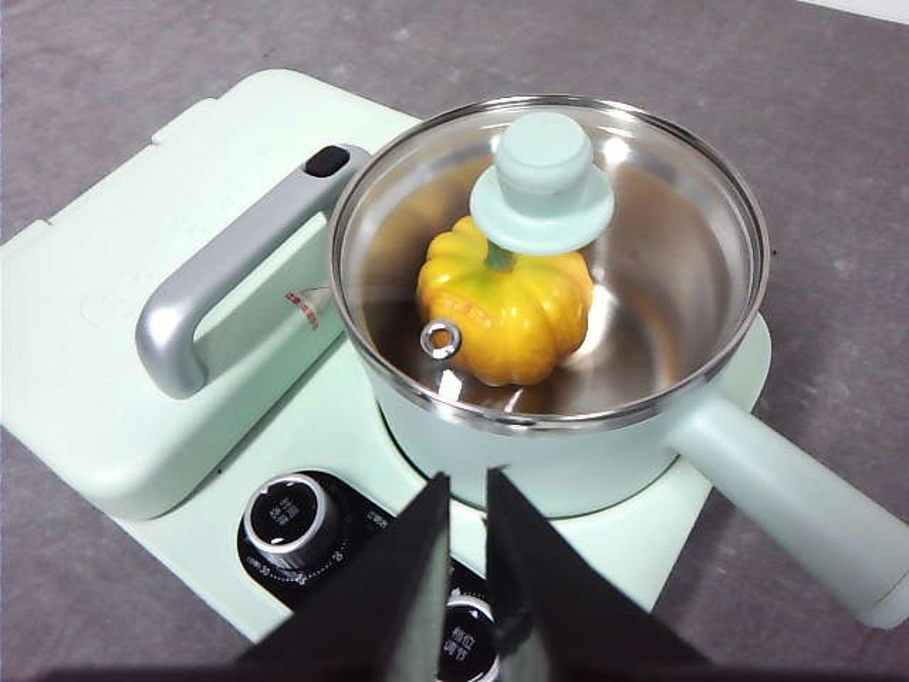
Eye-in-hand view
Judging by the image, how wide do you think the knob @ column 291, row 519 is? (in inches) roughly 1.5 in
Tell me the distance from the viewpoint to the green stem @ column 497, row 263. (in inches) roughly 10.8 in
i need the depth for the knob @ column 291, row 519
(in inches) roughly 9.9 in
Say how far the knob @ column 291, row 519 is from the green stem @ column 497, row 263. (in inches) roughly 5.3 in
